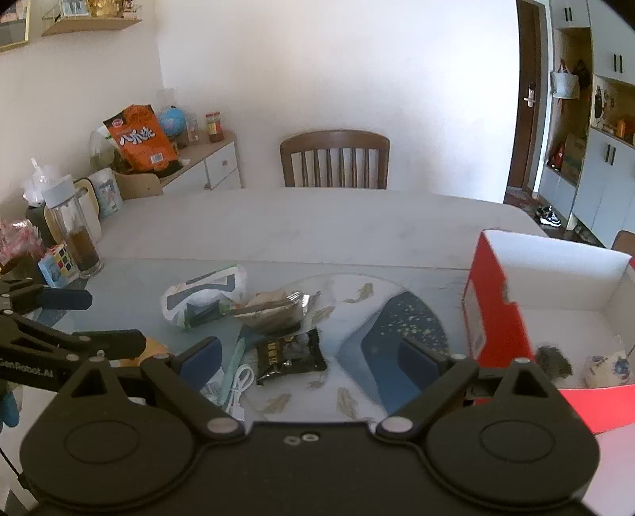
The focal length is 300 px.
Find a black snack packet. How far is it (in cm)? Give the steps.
Position in the image: (296, 353)
Edge pixels: (258, 363), (319, 349)
Apparent size = sqrt((319 - 258)^2 + (363 - 349)^2) = 63 px
Real size ≈ 6.3 cm
Distance = focal length * real size / apparent size = 300 * 6.3 / 63 = 30.0 cm
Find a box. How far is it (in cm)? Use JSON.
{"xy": [534, 293], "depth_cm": 31.5}
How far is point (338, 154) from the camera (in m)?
1.20
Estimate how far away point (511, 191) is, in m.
2.46
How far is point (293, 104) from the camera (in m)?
1.12
